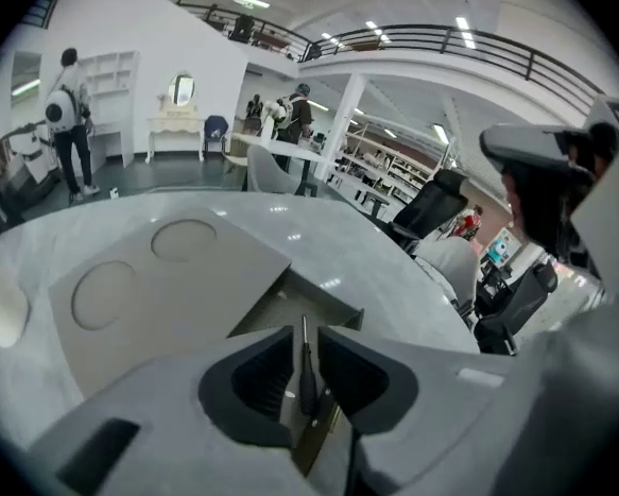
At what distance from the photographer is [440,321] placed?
0.270 meters

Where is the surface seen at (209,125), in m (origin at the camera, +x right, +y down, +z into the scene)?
(-1.734, -2.144, 2.102)

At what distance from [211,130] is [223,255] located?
330.0 cm

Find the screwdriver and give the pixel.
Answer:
[306, 372]

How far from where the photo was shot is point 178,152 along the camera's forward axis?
7.325 feet

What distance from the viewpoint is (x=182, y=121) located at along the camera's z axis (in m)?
1.720

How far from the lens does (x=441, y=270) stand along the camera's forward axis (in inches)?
34.56

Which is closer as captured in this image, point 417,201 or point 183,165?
point 417,201

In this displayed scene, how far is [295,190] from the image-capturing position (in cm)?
98.4

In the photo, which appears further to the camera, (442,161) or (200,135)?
(200,135)

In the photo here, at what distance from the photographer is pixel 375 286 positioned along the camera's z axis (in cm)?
29.0

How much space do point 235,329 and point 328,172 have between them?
364.1 cm

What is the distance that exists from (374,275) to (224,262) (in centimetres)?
27.4

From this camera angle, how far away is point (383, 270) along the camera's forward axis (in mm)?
337

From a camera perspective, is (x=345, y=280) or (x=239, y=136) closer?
(x=345, y=280)

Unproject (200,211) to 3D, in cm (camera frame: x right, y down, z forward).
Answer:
(-16.7, -5.6, 21.3)

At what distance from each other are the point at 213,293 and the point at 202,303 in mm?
15

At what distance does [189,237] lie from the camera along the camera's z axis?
17.6cm
